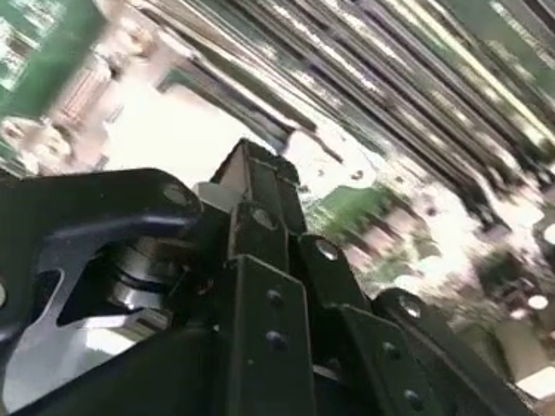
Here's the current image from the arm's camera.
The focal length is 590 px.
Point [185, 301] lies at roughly 0.115m from the camera.
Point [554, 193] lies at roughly 0.182m from the camera.
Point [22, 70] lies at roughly 0.166m from the camera.
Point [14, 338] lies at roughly 0.069m from the camera.
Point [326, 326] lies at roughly 0.107m from the camera.
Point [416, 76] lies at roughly 0.174m from the camera.
